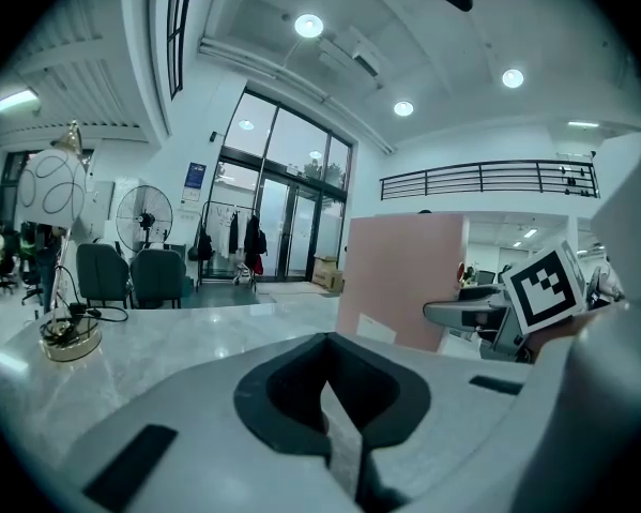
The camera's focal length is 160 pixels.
point x=290, y=206/point x=192, y=336 farther from lens - Point x=290, y=206
3D distance between point x=220, y=189 and point x=294, y=235 - 192 cm
nearer item, point x=354, y=162 vs point x=215, y=277 - Point x=215, y=277
far object point x=352, y=147 vs point x=220, y=189 - Point x=352, y=147
Distance (point x=290, y=206, point x=192, y=336) - 371 cm
point x=294, y=235 z-depth - 389 cm
3D dist point x=352, y=147 to point x=215, y=277 - 529 cm
